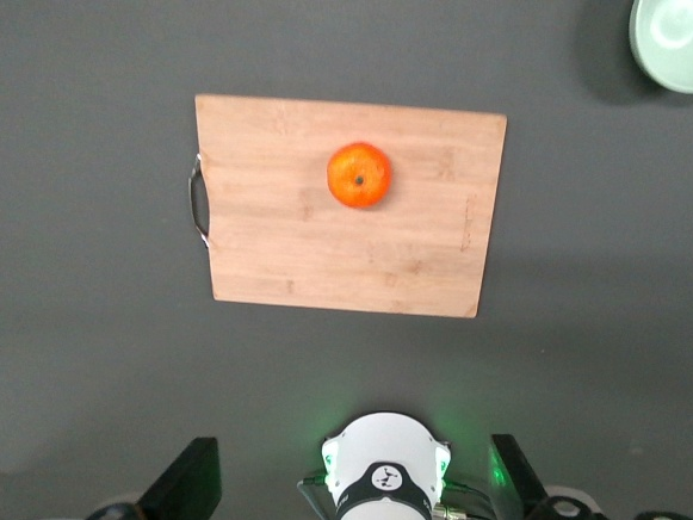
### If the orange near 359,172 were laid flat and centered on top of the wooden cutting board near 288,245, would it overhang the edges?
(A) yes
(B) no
(B) no

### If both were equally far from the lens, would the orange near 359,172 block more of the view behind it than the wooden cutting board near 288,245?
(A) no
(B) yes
(A) no

